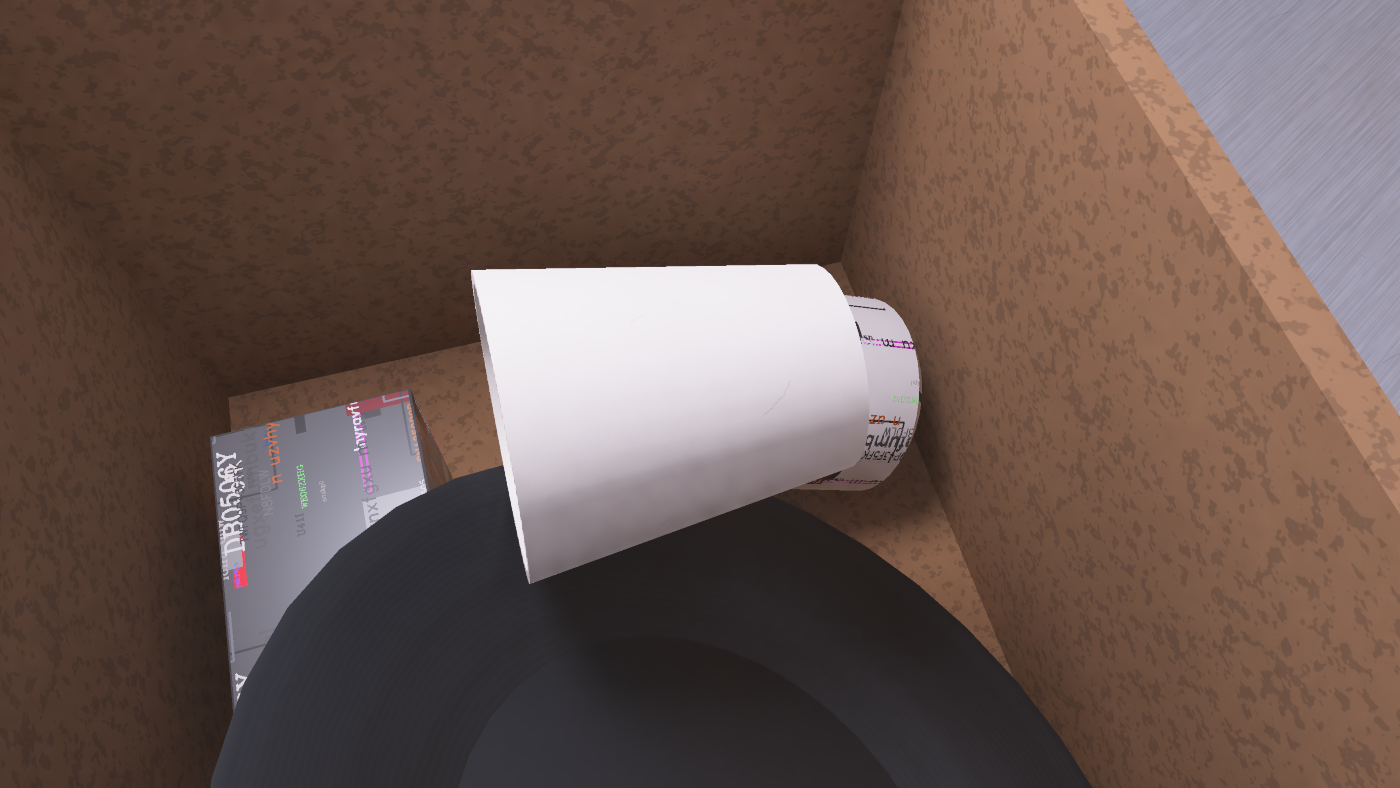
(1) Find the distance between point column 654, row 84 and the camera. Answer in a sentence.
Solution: Its depth is about 348 mm.
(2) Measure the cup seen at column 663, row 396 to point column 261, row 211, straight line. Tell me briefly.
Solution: Around 205 mm.
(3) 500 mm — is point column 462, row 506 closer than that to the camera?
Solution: Yes.
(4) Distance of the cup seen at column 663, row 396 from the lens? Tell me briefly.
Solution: Estimated at 214 mm.
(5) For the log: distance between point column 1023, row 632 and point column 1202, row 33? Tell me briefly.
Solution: Close to 373 mm.
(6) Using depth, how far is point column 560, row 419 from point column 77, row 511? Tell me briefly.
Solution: ~162 mm
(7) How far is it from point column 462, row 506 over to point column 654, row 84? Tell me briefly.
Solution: ~166 mm
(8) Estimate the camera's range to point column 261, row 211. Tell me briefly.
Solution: 349 mm.
